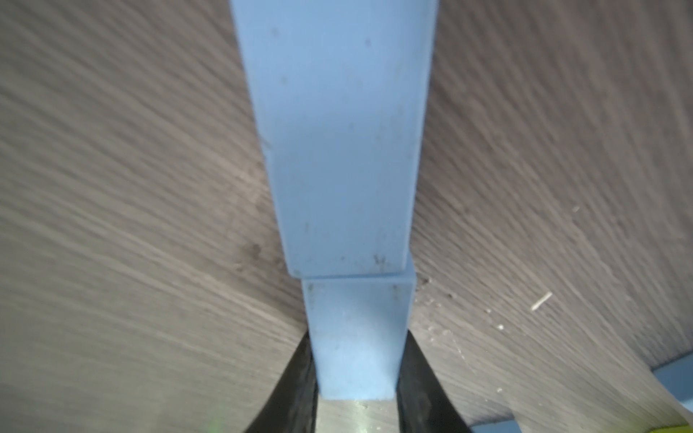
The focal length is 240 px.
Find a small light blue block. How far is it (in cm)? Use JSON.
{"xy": [366, 368], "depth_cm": 7.9}
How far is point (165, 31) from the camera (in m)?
0.046
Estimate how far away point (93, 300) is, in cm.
7.9
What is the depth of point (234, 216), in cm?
6.7
